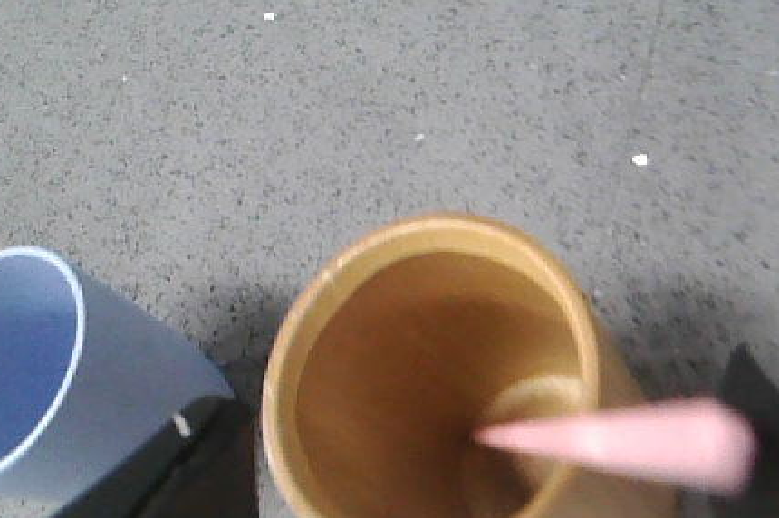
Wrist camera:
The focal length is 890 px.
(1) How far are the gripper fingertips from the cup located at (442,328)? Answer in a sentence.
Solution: The Euclidean distance from the gripper fingertips to the cup located at (442,328) is 15 cm.
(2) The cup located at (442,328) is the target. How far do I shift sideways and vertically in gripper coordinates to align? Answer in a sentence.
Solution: The sideways and vertical offset from the gripper's axis to the cup located at (442,328) is 1 cm to the left and 5 cm down.
